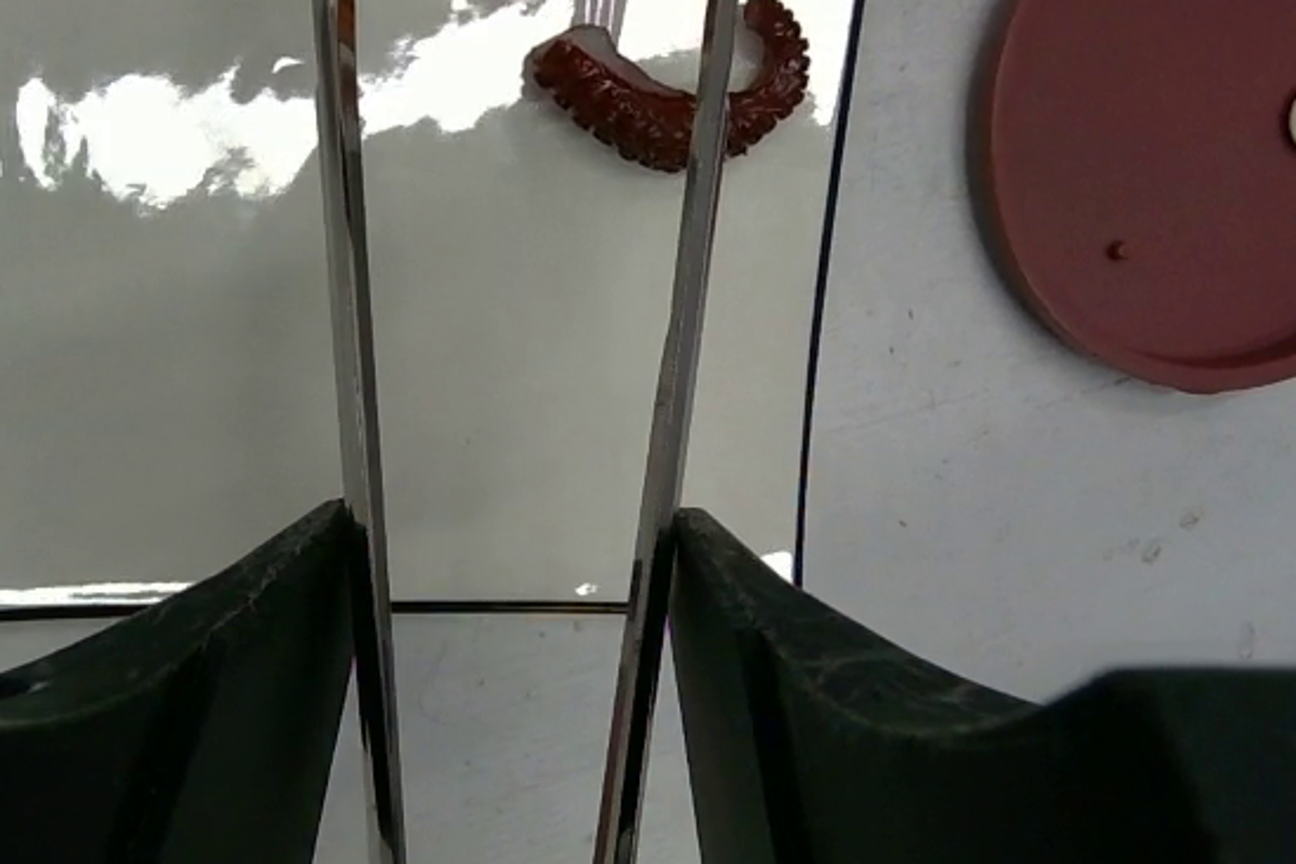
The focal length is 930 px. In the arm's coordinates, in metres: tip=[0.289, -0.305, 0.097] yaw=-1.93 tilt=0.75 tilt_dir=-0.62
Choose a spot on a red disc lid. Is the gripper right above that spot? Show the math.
Red disc lid: at (1148, 175)
Where the gripper would land: (456, 441)
Gap right in the image ≈ 0.186 m
Gap up in the image ≈ 0.065 m
Image right, in the arm's axes = (cos(yaw), sin(yaw)) = (cos(-1.93), sin(-1.93)) = (-0.352, -0.936)
Image up, in the arm's axes = (-sin(yaw), cos(yaw)) = (0.936, -0.352)
Move = gap right × image right + gap up × image up = 0.186 × (-0.352, -0.936) + 0.065 × (0.936, -0.352) = (-0.005, -0.197) m
Goal = tip + move = (0.289, -0.305) + (-0.005, -0.197) = (0.284, -0.502) m
Distance to move = √((-0.005)² + (-0.197)²) = 0.197 m
Lined up (within 0.02 m)? 0.197 ≥ 0.02, so no
